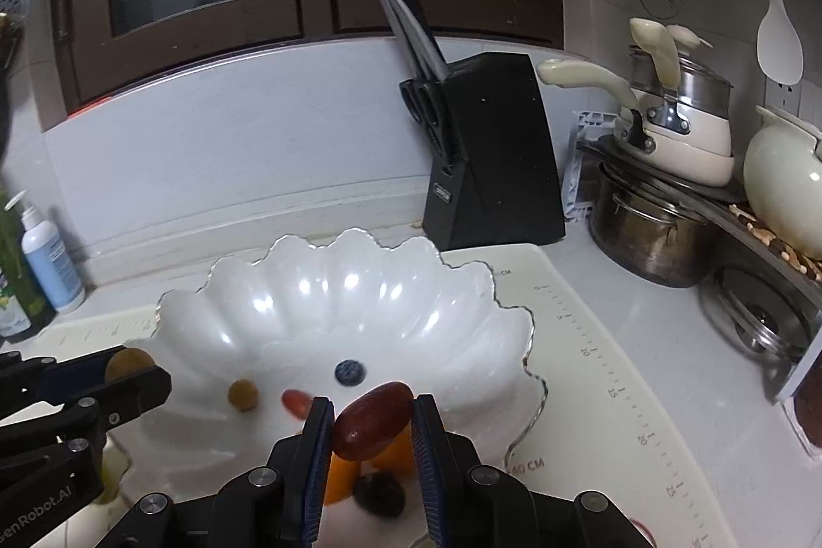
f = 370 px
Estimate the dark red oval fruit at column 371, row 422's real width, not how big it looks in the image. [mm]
18
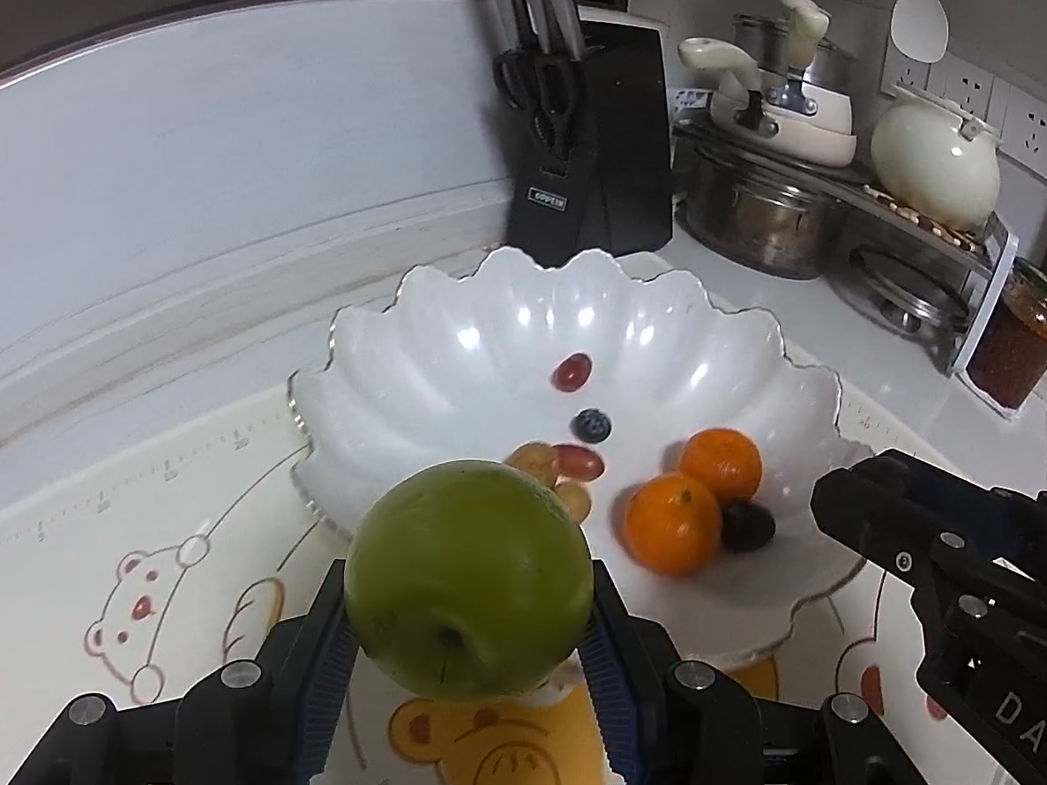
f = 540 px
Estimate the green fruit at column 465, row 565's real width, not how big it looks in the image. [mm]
45
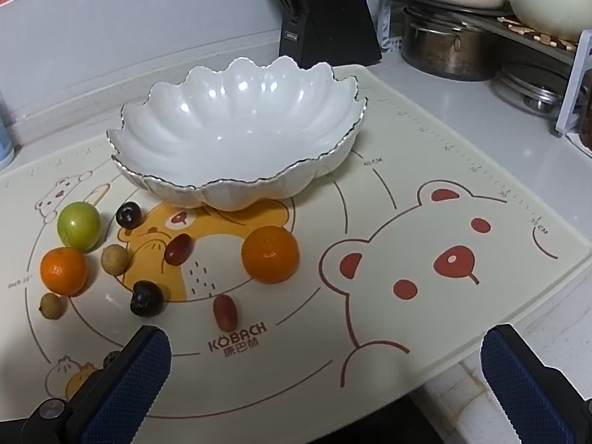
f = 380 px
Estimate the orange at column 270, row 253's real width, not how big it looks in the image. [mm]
45
